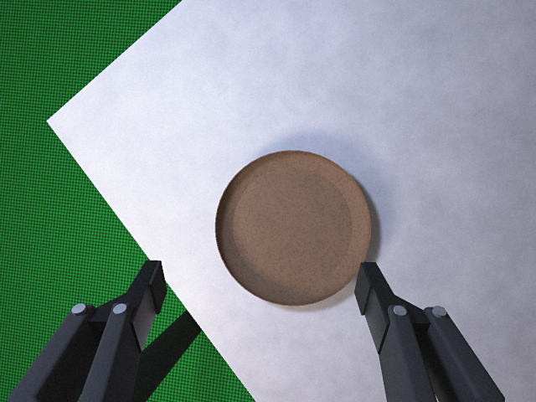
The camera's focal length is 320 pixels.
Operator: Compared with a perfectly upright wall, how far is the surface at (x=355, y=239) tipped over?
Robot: 64°.
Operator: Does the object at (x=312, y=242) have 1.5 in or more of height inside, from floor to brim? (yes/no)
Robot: No.
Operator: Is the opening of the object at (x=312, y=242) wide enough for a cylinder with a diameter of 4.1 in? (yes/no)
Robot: Yes.
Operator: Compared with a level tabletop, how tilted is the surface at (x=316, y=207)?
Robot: 0°.
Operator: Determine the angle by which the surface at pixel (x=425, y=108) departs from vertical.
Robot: 90°.
